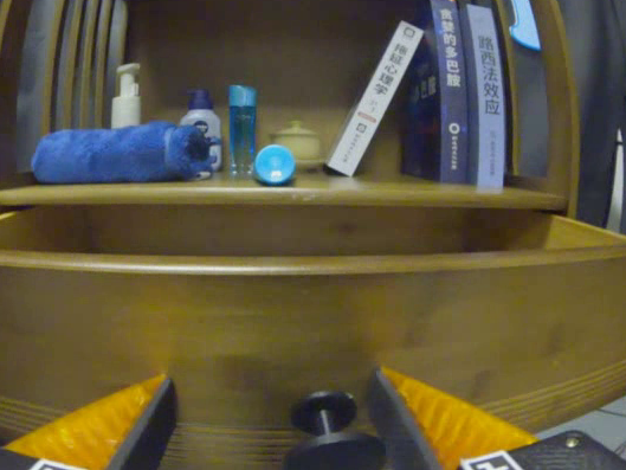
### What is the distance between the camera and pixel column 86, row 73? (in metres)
Roughly 0.412 meters

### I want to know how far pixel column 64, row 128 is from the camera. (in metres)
Roughly 0.382 meters

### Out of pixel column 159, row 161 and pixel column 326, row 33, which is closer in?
Pixel column 159, row 161

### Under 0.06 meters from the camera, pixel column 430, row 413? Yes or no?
No

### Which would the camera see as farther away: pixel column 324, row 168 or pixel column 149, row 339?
Pixel column 324, row 168

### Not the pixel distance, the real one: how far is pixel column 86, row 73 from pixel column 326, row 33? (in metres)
Roughly 0.398 meters

